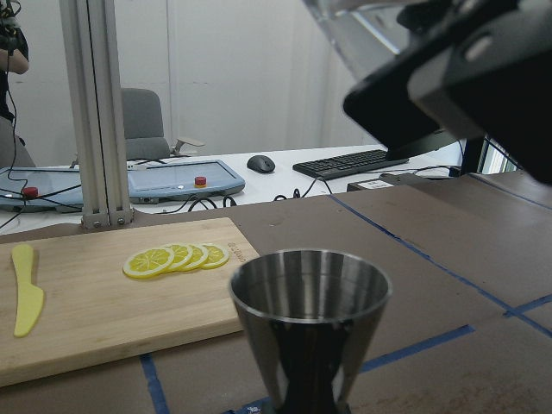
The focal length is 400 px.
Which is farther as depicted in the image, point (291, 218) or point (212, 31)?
point (212, 31)

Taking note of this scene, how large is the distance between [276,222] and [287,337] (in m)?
0.55

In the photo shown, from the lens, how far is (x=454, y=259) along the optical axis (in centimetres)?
57.3

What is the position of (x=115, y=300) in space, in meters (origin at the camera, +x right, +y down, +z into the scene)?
(-0.164, 0.093, 0.407)

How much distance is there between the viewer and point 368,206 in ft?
2.44

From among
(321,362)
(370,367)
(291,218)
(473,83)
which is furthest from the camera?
(291,218)

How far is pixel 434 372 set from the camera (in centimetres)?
36.7

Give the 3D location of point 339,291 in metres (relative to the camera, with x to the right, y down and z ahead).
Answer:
(0.023, 0.029, 0.144)

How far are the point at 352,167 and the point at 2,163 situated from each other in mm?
1062

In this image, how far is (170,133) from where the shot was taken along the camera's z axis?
99.38 inches

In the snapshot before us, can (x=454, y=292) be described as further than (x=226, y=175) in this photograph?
No

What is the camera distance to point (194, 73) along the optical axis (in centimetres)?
245.6

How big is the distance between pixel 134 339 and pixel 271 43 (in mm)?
2551

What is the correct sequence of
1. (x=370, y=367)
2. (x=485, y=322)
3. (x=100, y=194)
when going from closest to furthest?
(x=370, y=367) → (x=485, y=322) → (x=100, y=194)

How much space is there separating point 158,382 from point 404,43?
330 mm

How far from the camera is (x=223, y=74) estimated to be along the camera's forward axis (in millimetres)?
2542

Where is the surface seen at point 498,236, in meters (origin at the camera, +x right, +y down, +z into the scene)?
(0.362, 0.045, 0.655)

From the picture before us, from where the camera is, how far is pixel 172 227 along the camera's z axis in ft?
1.88

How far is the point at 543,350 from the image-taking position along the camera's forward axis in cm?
40.2

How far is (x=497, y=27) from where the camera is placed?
6.8 cm

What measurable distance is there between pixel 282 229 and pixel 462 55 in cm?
56.2

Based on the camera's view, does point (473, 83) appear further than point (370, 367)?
No

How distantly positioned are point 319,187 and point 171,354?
32.47 inches
